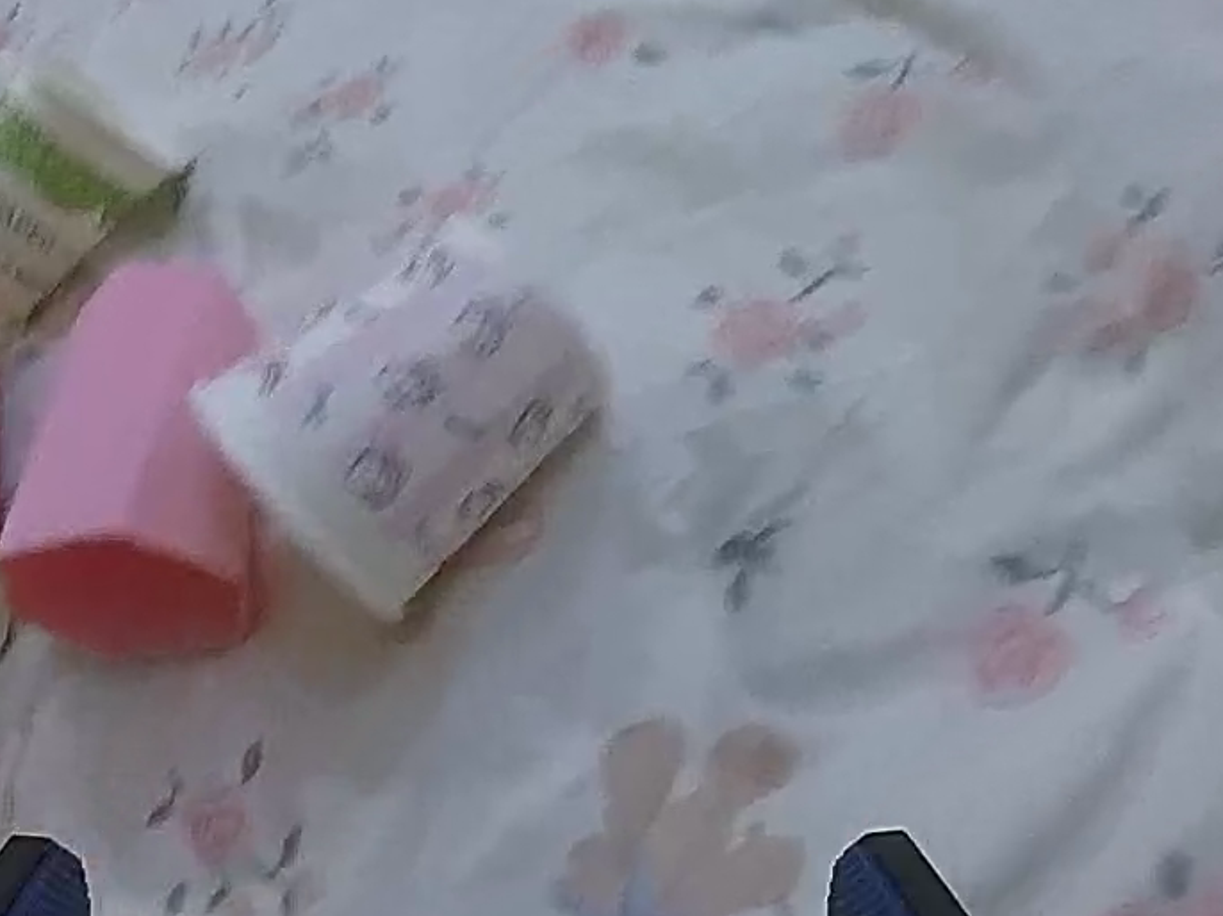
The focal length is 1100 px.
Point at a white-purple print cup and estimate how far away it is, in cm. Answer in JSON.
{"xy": [426, 396], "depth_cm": 21.8}
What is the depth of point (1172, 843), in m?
0.17
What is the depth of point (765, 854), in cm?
20.6
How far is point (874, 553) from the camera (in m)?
0.22
